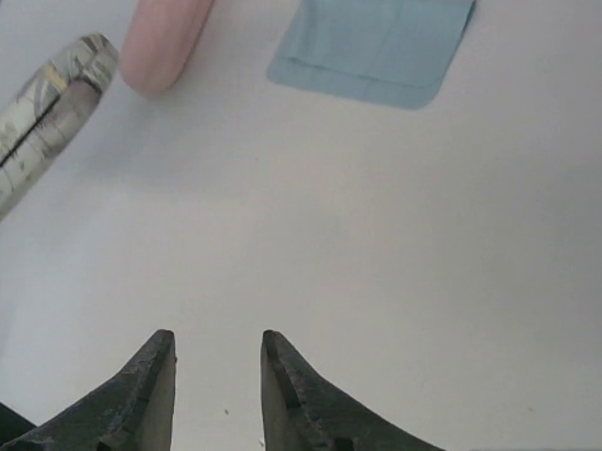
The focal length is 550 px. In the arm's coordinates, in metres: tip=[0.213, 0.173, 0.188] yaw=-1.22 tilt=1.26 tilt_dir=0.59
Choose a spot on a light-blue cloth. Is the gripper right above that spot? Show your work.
Light-blue cloth: pixel (370, 42)
Spot straight below the gripper: (422, 387)
Error right in the picture ≈ -0.012 m
Error up in the picture ≈ 0.230 m
Picture right, in the arm's axes = (cos(yaw), sin(yaw)) = (cos(-1.22), sin(-1.22)) = (0.344, -0.939)
Picture up, in the arm's axes = (-sin(yaw), cos(yaw)) = (0.939, 0.344)
Move = error right × picture right + error up × picture up = -0.012 × (0.344, -0.939) + 0.230 × (0.939, 0.344) = (0.212, 0.090) m
Target = tip + move = (0.213, 0.173) + (0.212, 0.090) = (0.425, 0.263) m
Distance to move = √(0.212² + 0.090²) = 0.230 m
Lined up (within 0.02 m)? 0.230 ≥ 0.02, so no
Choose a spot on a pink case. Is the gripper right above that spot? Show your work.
Pink case: pixel (153, 64)
Spot straight below the gripper: (422, 387)
Error right in the picture ≈ -0.190 m
Error up in the picture ≈ 0.279 m
Picture right, in the arm's axes = (cos(yaw), sin(yaw)) = (cos(-1.22), sin(-1.22)) = (0.344, -0.939)
Picture up, in the arm's axes = (-sin(yaw), cos(yaw)) = (0.939, 0.344)
Move = error right × picture right + error up × picture up = -0.190 × (0.344, -0.939) + 0.279 × (0.939, 0.344) = (0.197, 0.274) m
Target = tip + move = (0.213, 0.173) + (0.197, 0.274) = (0.410, 0.447) m
Distance to move = √(0.197² + 0.274²) = 0.337 m
Lined up (within 0.02 m)? 0.337 ≥ 0.02, so no
